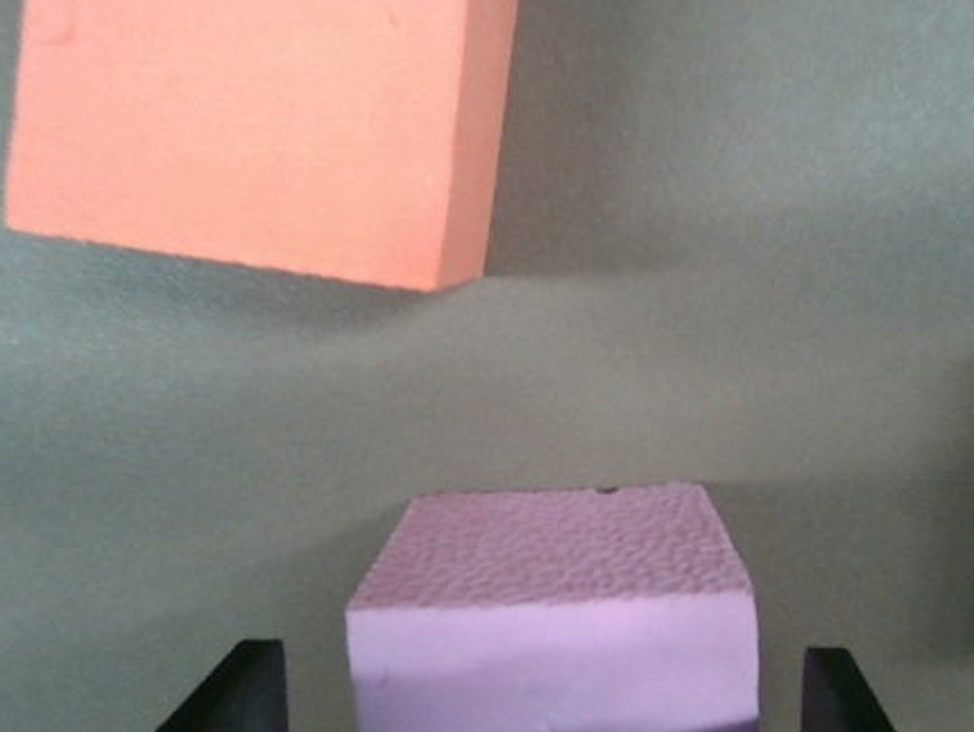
* **the pink block located at [556, 681] depth (cm):** 12.7
* **the pink block located at [556, 681] lateral displacement (cm):** 0.4 to the right
